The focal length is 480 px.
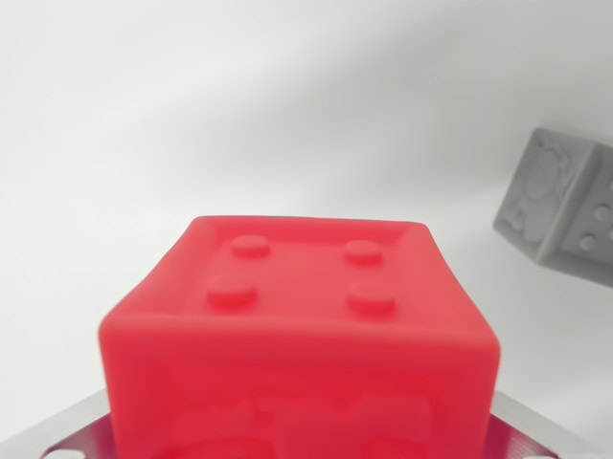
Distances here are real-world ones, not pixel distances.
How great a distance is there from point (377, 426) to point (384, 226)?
4.4 centimetres

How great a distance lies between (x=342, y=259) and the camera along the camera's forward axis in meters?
0.091

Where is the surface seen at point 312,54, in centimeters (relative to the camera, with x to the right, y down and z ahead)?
(0.0, -8.2, 22.6)

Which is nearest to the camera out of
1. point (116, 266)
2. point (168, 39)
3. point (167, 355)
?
point (167, 355)

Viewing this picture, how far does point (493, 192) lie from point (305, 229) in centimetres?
17.2

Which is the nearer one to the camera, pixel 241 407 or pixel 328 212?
pixel 241 407

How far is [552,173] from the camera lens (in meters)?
0.210

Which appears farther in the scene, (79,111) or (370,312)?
(79,111)

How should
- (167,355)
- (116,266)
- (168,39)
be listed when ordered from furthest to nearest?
(116,266) → (168,39) → (167,355)

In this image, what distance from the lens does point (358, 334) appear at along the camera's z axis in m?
0.067

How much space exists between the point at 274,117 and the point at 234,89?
0.023 m

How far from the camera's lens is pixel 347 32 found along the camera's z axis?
8.79 inches

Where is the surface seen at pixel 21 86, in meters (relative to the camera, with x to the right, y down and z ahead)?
(-0.138, -0.069, 0.232)

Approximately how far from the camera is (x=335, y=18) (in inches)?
8.72

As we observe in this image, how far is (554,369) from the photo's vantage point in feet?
0.901

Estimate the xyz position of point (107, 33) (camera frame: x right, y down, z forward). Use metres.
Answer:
(-0.094, -0.091, 0.224)

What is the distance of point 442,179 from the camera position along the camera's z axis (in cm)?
24.3

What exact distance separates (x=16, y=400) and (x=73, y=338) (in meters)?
0.056

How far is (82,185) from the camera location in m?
0.246

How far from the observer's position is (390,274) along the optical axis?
0.085 metres

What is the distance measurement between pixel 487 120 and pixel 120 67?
176 millimetres

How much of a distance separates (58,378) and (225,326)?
0.851 ft

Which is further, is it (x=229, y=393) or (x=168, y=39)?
(x=168, y=39)
